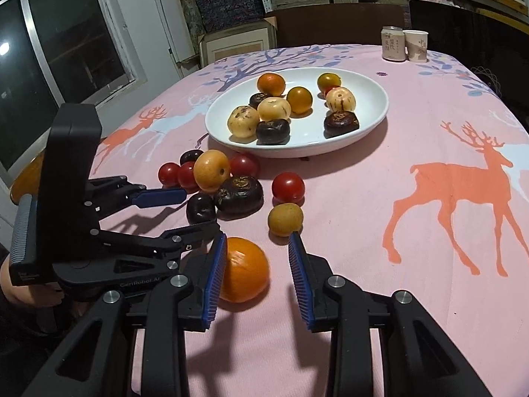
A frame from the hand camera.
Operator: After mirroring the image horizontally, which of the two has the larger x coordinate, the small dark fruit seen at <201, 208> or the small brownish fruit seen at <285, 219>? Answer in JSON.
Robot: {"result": "the small dark fruit"}
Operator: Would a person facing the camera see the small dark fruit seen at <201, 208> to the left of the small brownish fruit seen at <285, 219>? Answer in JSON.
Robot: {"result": "no"}
